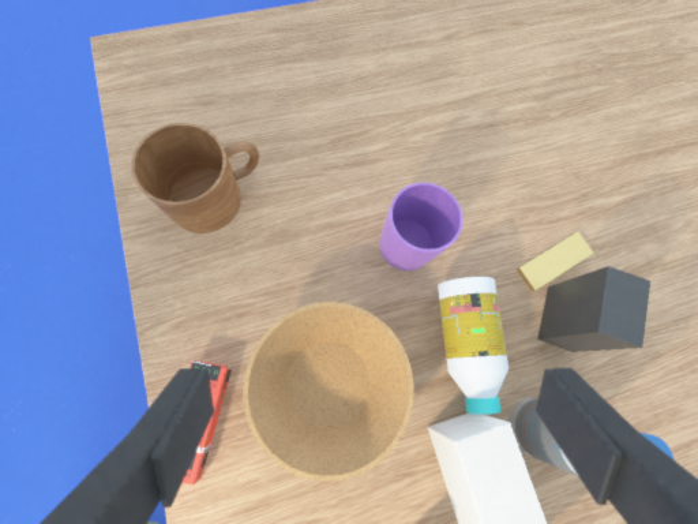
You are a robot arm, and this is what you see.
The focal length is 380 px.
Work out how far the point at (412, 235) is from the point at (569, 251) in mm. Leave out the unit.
177
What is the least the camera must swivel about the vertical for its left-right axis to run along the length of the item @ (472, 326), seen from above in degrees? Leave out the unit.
87
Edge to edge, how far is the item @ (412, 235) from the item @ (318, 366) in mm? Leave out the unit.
63
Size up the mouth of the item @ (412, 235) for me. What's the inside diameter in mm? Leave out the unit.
61
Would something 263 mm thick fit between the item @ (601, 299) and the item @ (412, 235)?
no
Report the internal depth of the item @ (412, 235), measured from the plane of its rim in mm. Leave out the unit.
77
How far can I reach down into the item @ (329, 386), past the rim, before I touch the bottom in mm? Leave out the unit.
52
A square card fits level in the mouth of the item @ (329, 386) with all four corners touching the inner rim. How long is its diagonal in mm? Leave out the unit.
136
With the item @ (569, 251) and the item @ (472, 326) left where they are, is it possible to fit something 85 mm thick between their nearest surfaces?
no
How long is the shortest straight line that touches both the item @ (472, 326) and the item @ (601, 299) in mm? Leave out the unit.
53
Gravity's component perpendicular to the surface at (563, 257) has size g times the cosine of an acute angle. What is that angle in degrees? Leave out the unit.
0
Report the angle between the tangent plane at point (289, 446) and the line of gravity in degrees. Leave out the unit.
27
